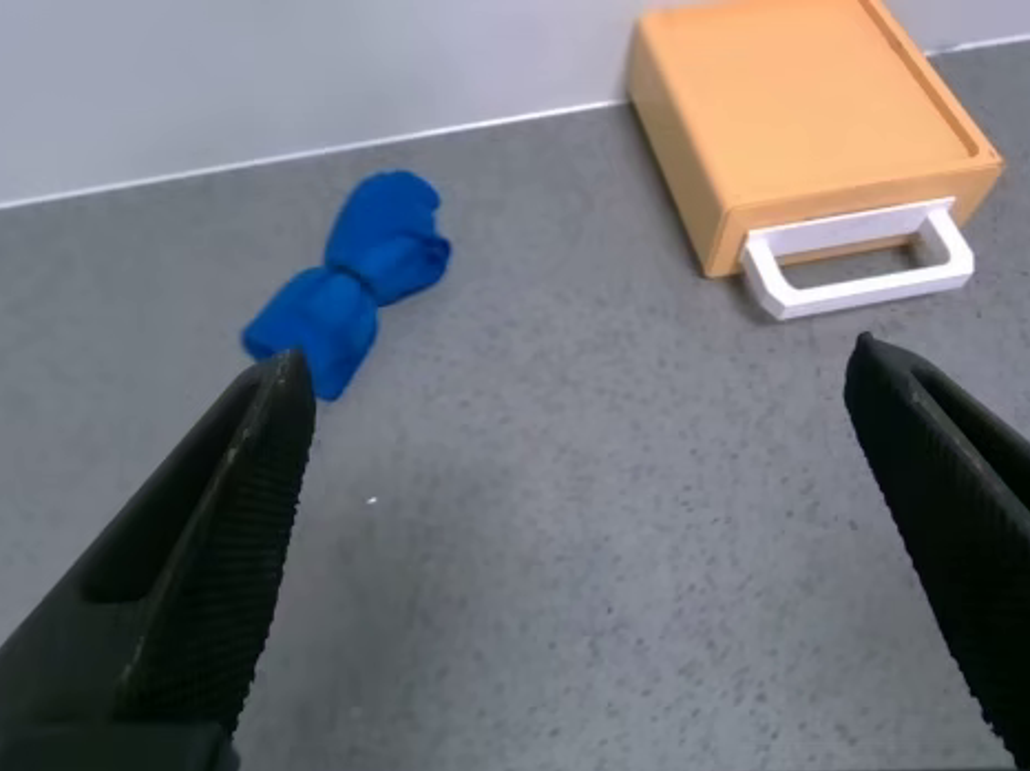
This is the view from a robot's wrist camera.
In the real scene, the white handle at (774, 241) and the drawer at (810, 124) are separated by 9.2 centimetres, point to point.
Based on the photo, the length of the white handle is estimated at 15.0 centimetres.
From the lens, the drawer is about 50.0 centimetres away.
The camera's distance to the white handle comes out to 48.6 centimetres.
